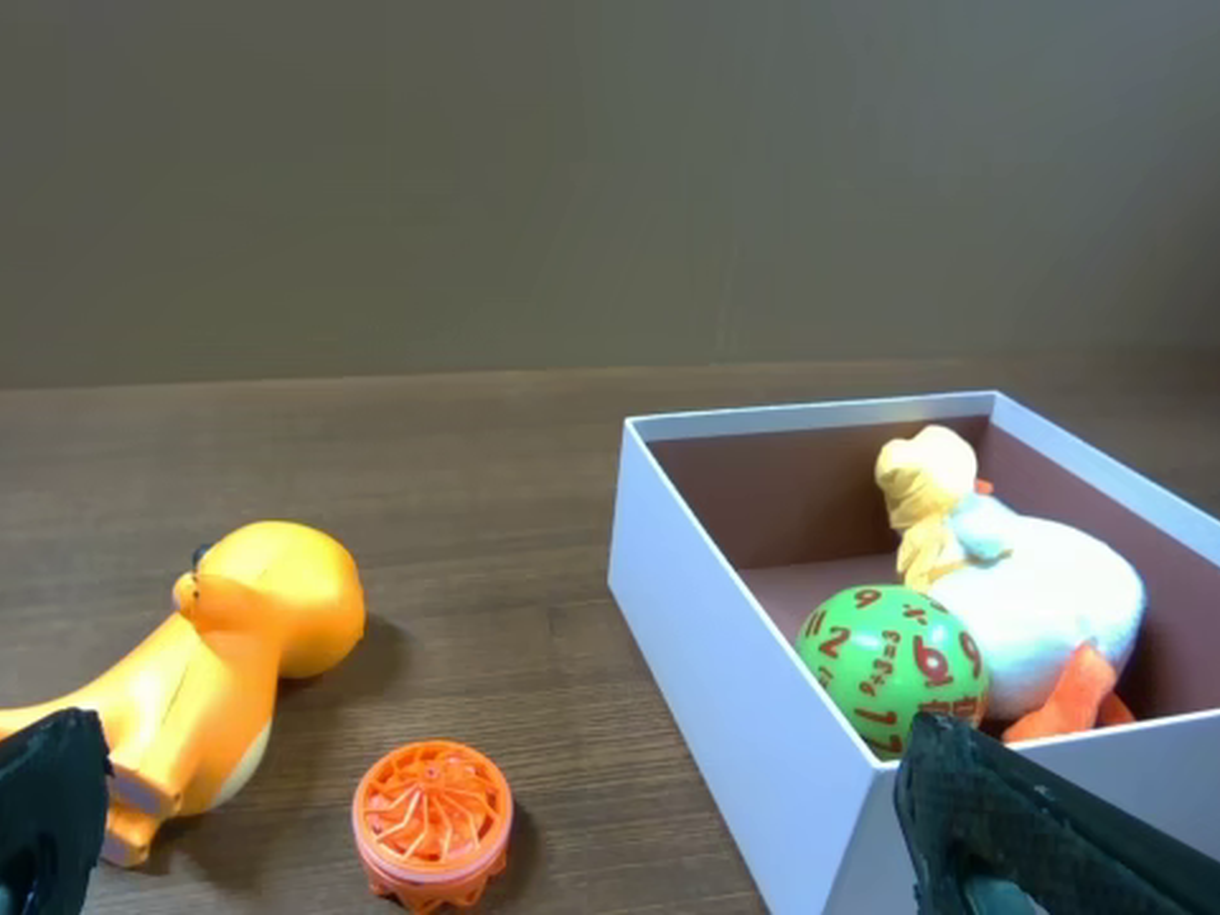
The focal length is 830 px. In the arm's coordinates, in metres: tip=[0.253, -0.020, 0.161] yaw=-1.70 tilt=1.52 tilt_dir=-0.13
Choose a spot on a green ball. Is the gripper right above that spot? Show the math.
Green ball: at (888, 649)
Going straight down, the gripper lands: below the picture
Error right in the picture ~ 0.133 m
Error up in the picture ~ 0.147 m
Picture right, in the arm's axes = (cos(yaw), sin(yaw)) = (cos(-1.70), sin(-1.70)) = (-0.129, -0.992)
Picture up, in the arm's axes = (-sin(yaw), cos(yaw)) = (0.992, -0.129)
Move = error right * picture right + error up * picture up = 0.133 * (-0.129, -0.992) + 0.147 * (0.992, -0.129) = (0.129, -0.151) m
Goal = tip + move = (0.253, -0.020) + (0.129, -0.151) = (0.382, -0.171) m
Length of the move = sqrt(0.129**2 + (-0.151)**2) = 0.199 m
Lined up (within 0.02 m)? 0.199 >= 0.02, so no
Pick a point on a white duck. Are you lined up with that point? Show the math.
White duck: at (1033, 583)
Going straight down, the gripper lands: below the picture
Error right in the picture ~ 0.200 m
Error up in the picture ~ 0.178 m
Picture right, in the arm's axes = (cos(yaw), sin(yaw)) = (cos(-1.70), sin(-1.70)) = (-0.129, -0.992)
Picture up, in the arm's axes = (-sin(yaw), cos(yaw)) = (0.992, -0.129)
Move = error right * picture right + error up * picture up = 0.200 * (-0.129, -0.992) + 0.178 * (0.992, -0.129) = (0.151, -0.221) m
Goal = tip + move = (0.253, -0.020) + (0.151, -0.221) = (0.404, -0.241) m
Length of the move = sqrt(0.151**2 + (-0.221)**2) = 0.268 m
Lined up (within 0.02 m)? 0.268 >= 0.02, so no
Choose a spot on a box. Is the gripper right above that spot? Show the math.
Box: at (751, 529)
Going straight down, the gripper lands: below the picture
Error right in the picture ~ 0.123 m
Error up in the picture ~ 0.271 m
Picture right, in the arm's axes = (cos(yaw), sin(yaw)) = (cos(-1.70), sin(-1.70)) = (-0.129, -0.992)
Picture up, in the arm's axes = (-sin(yaw), cos(yaw)) = (0.992, -0.129)
Move = error right * picture right + error up * picture up = 0.123 * (-0.129, -0.992) + 0.271 * (0.992, -0.129) = (0.253, -0.157) m
Goal = tip + move = (0.253, -0.020) + (0.253, -0.157) = (0.506, -0.177) m
Length of the move = sqrt(0.253**2 + (-0.157)**2) = 0.298 m
Lined up (within 0.02 m)? 0.298 >= 0.02, so no
